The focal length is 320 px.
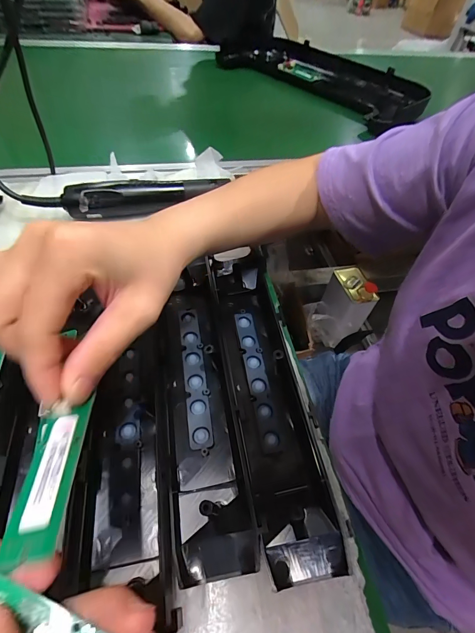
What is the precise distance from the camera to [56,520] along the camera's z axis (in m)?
0.121

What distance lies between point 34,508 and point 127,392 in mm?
132

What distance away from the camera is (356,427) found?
370mm

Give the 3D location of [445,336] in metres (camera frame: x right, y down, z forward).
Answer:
(0.153, 0.015, 0.236)

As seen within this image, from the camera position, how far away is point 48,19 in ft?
2.634

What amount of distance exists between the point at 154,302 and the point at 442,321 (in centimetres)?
21.0

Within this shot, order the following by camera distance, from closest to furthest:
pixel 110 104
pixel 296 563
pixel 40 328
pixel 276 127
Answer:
pixel 40 328 → pixel 296 563 → pixel 110 104 → pixel 276 127

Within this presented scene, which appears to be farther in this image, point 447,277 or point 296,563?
point 447,277

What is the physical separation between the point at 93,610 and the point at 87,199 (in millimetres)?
354

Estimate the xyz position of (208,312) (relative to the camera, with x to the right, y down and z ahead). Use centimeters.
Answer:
(-2.8, -0.3, 31.0)

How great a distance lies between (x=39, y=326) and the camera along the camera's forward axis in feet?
0.467

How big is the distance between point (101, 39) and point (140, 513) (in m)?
1.093

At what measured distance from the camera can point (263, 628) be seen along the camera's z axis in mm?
178

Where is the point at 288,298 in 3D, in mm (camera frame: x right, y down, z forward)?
(178, -62, 1122)

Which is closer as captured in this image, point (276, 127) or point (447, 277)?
point (447, 277)

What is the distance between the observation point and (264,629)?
178 millimetres

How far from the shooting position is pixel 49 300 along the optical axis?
14.2 cm

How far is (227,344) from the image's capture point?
290 millimetres

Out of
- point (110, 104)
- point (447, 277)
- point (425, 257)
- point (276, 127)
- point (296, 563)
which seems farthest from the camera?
point (276, 127)

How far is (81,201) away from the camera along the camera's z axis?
0.357m

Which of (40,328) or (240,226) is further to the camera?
(240,226)

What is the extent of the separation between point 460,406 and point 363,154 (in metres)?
0.222

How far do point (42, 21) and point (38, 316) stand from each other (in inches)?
42.45
